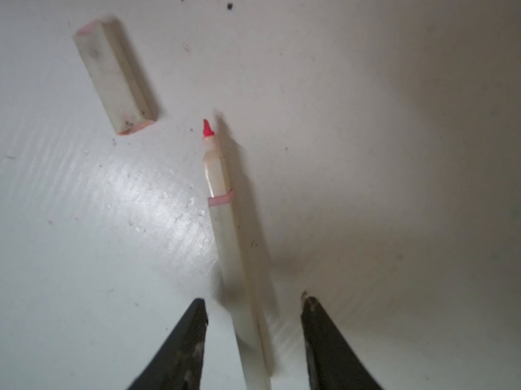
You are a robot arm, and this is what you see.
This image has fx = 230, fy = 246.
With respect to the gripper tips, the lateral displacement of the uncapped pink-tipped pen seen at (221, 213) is 0.01m to the left.
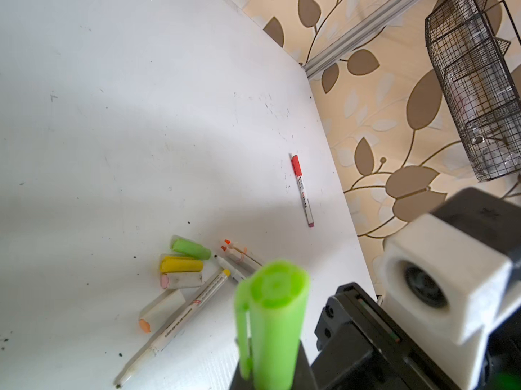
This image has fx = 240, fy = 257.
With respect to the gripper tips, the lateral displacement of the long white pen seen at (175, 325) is 0.08m to the left.
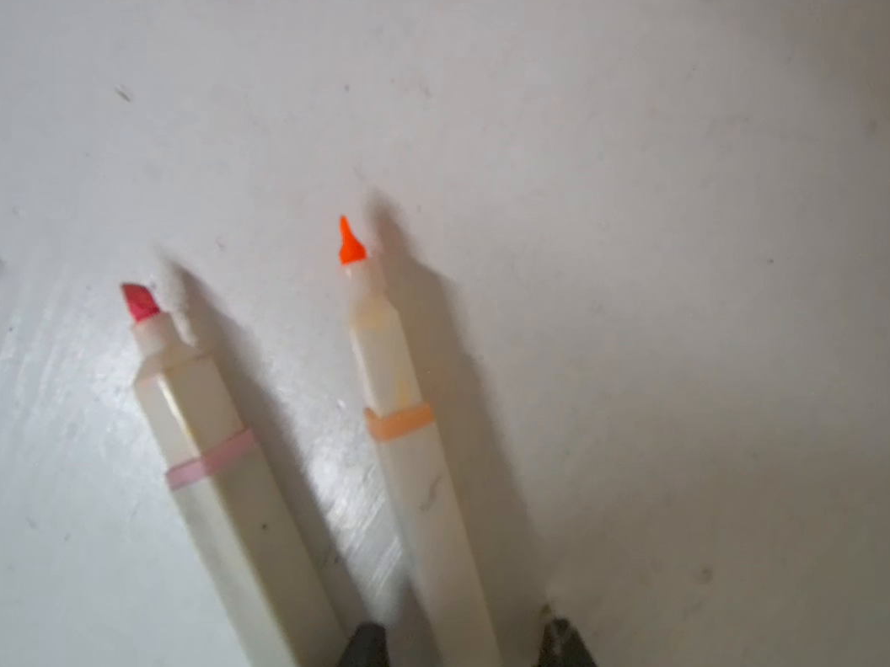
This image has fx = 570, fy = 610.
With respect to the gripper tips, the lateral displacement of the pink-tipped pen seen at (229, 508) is 0.03m to the left.
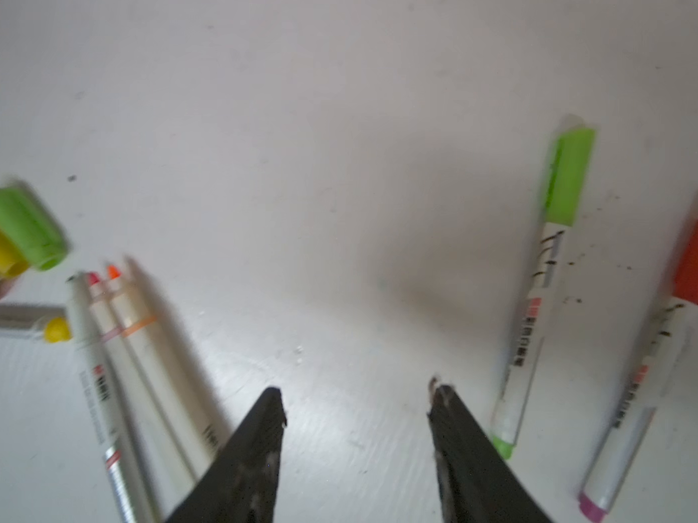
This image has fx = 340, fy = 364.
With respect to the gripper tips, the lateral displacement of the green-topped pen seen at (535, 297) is 0.08m to the right.
